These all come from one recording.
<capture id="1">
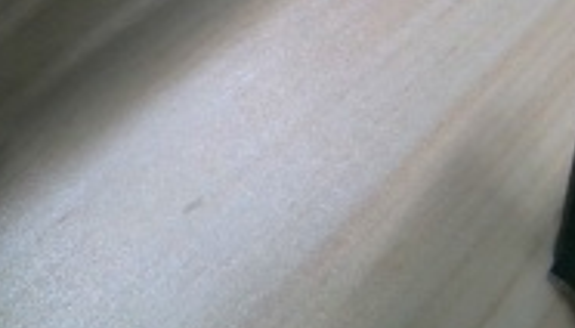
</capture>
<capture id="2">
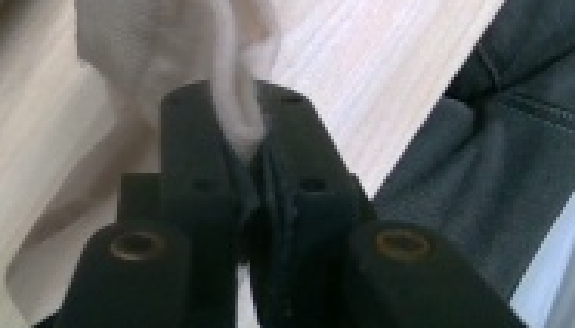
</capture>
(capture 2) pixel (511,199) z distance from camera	40.7 cm
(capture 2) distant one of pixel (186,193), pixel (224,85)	pixel (224,85)
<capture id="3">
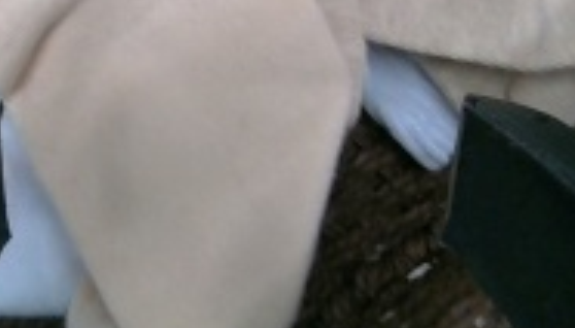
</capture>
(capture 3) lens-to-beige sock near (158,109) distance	15.5 cm
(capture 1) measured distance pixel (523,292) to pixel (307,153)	3.6 cm
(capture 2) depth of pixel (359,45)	25.4 cm
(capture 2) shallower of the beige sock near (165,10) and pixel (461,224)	the beige sock near (165,10)
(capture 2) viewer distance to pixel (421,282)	7.1 cm
